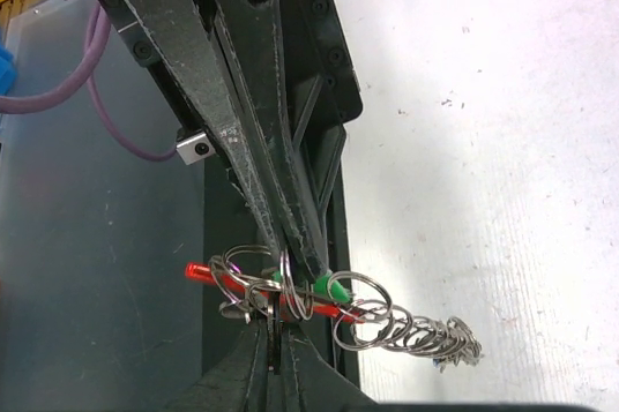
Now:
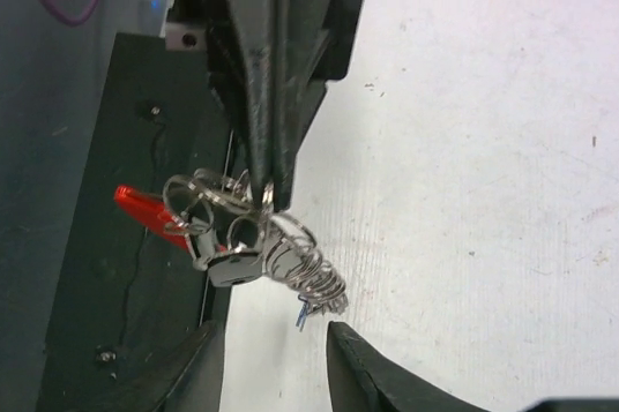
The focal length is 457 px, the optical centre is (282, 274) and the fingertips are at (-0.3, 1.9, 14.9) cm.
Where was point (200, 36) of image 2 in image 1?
[208, 142]
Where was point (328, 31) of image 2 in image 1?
[318, 77]
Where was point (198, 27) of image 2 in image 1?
[201, 135]
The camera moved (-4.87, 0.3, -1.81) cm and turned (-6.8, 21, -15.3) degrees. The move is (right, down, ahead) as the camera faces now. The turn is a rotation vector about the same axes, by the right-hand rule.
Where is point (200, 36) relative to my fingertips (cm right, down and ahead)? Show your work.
Same point in image 1: (208, 142)
Lens distortion: small
With the camera's turn undone = (208, 142) rotated by (6.8, -21, 15.3) degrees = (65, 17)
Disparity in x = 65 - 200 = -135 px
Pixels from centre = 65 - 282 = -217 px
Depth = (focal length * move right - pixels from centre * move ahead) / disparity = (457 * (-4.87) - (-217) * (-1.81)) / (-135) = (-2225.59 - 392.77) / (-135) = -2618.36 / (-135) = 19.4 cm
Right of the camera = (x - centre x) * depth / focal length = (200 - 282) * 19.4 / 457 = -3.5 cm
Down from the camera = (y - centre y) * depth / focal length = (36 - 274) * 19.4 / 457 = -10.1 cm
Offset = (right, down, depth) - fingertips = (-3.5, -10.1, 19.4) - (-0.3, 1.9, 14.9) = (-3.2, -12.0, 4.5) cm
Would closing now pinch that exact spot? no
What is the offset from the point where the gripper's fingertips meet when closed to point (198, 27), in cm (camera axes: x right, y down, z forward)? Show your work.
Same point in image 1: (201, 135)
Lens distortion: small
With the camera's turn undone = (201, 135) rotated by (6.8, -21, 15.3) degrees = (58, 5)
Disparity in x = 58 - 198 = -140 px
Pixels from centre = 58 - 282 = -224 px
Depth = (focal length * move right - pixels from centre * move ahead) / disparity = (457 * (-4.87) - (-224) * (-1.81)) / (-140) = (-2225.59 - 405.44) / (-140) = -2631.03 / (-140) = 18.8 cm
Right of the camera ≈ -3.6 cm
Down from the camera ≈ -10.3 cm
Offset = (right, down, depth) - fingertips = (-3.6, -10.3, 18.8) - (-0.3, 1.9, 14.9) = (-3.3, -12.2, 3.9) cm
Would closing now pinch that exact spot? no
